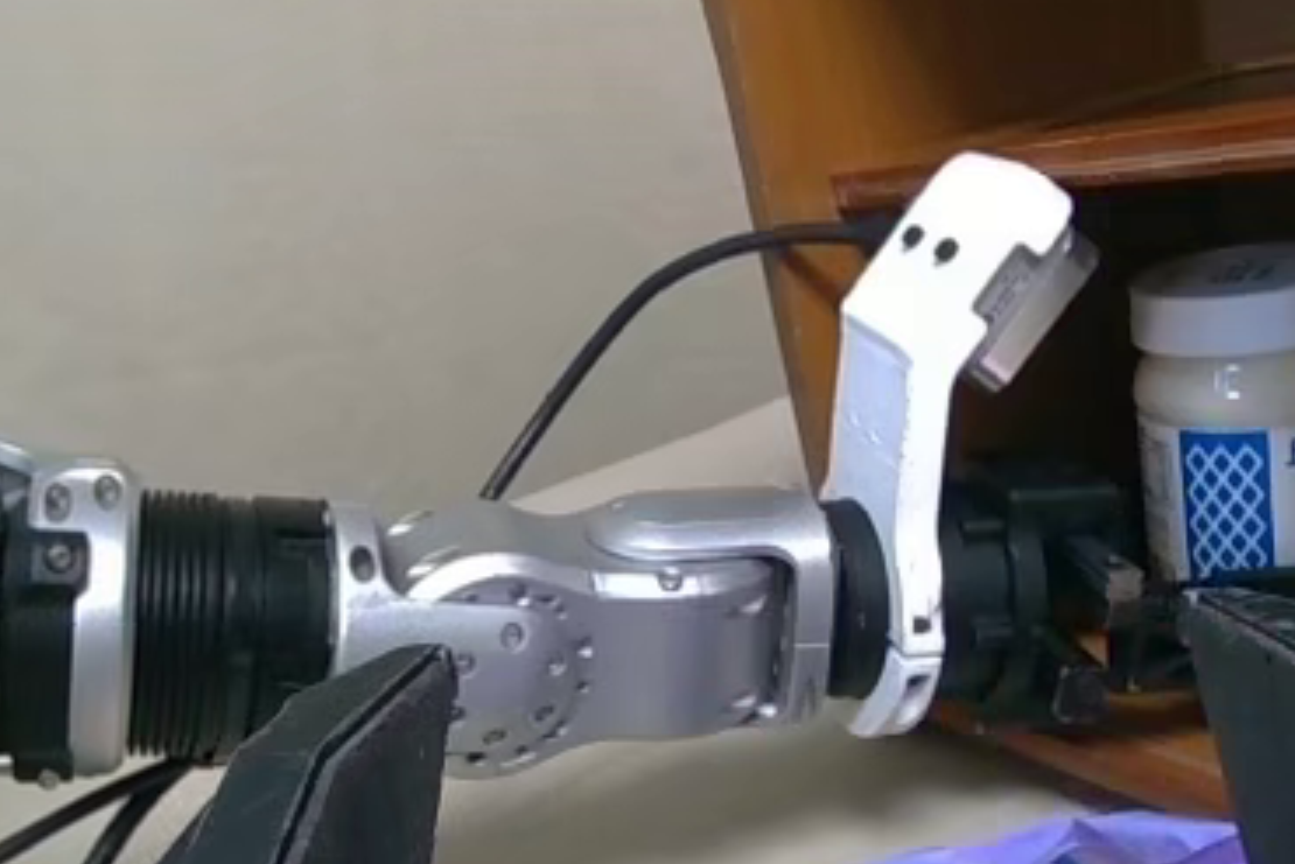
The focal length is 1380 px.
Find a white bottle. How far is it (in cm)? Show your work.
Location: (1258, 383)
Edge pixels: (1256, 246), (1256, 568)
Size in the image = 568 - 246 = 322 px
Actual size ≈ 7.2 cm
Distance = focal length × actual size / size in the image = 1380 × 7.2 / 322 = 30.9 cm
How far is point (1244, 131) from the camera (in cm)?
23.7
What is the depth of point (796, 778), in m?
0.393
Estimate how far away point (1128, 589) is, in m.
0.300
